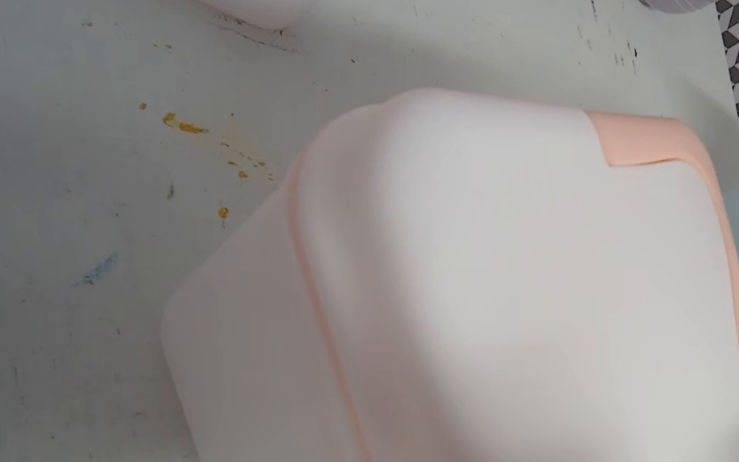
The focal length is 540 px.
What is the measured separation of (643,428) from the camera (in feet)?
0.38

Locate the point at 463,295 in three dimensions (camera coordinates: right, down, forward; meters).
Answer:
(0.018, 0.012, 0.102)

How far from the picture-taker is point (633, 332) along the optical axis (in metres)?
0.12

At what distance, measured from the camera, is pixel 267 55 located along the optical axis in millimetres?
289

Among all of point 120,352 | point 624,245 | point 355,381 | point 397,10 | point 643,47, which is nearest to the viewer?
point 355,381

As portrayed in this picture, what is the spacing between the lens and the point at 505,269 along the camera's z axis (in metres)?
0.11

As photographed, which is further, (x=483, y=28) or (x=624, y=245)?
(x=483, y=28)

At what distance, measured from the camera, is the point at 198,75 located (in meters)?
0.27

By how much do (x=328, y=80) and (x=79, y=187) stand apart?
123 millimetres

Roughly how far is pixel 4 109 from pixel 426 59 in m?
0.20

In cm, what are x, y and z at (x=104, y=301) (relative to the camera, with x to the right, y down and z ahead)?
(-8.8, 2.6, 22.3)

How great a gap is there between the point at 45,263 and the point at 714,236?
8.85 inches

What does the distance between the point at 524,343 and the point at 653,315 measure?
0.05 m

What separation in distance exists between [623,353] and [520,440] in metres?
0.04

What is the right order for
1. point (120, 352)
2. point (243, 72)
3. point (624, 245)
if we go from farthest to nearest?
1. point (243, 72)
2. point (120, 352)
3. point (624, 245)

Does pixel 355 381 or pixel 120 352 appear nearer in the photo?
pixel 355 381

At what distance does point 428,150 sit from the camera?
4.27 inches

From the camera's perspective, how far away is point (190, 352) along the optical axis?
7.89 inches

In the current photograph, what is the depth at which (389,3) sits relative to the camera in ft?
1.13

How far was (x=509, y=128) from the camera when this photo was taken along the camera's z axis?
121mm

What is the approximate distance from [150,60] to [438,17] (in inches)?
7.17

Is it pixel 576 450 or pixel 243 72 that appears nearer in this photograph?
pixel 576 450

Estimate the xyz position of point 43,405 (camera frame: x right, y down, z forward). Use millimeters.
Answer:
(-100, 55, 205)
